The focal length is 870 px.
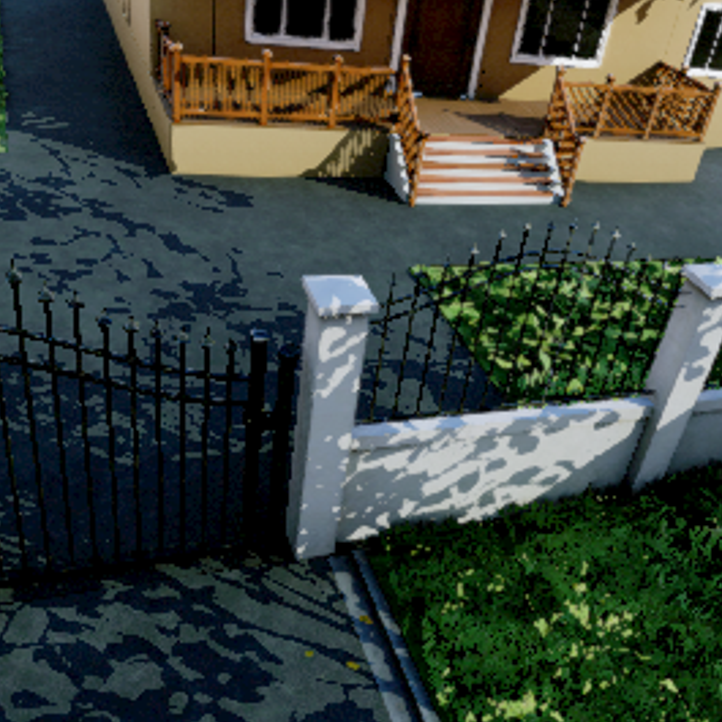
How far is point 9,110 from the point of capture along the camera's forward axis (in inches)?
597

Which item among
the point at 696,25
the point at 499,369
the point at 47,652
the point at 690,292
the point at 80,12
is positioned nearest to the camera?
the point at 47,652

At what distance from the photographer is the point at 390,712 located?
245 inches

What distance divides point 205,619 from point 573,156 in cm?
1073

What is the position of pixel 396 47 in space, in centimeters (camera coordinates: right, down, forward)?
(69, -550, 1589)

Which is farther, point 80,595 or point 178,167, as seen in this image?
point 178,167

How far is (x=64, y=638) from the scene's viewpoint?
6442 mm

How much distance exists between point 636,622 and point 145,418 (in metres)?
5.02

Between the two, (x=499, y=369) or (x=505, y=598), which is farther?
(x=499, y=369)

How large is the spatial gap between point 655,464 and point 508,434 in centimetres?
176

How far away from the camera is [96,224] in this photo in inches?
478

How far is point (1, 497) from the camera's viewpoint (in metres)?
7.65

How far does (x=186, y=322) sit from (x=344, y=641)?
4866mm

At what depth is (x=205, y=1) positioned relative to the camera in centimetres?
1460

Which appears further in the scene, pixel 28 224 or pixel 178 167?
pixel 178 167

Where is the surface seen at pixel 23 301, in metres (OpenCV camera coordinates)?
(-3.79, -0.64, 10.31)

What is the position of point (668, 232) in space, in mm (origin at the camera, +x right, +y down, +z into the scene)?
(5305, -2157, 14734)

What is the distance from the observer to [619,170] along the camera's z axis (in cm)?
1639

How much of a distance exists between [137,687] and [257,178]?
958 cm

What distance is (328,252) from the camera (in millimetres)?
12385

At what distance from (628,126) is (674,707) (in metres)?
12.1

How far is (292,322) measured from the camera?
35.0 feet

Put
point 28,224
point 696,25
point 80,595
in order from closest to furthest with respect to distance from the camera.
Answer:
point 80,595 < point 28,224 < point 696,25
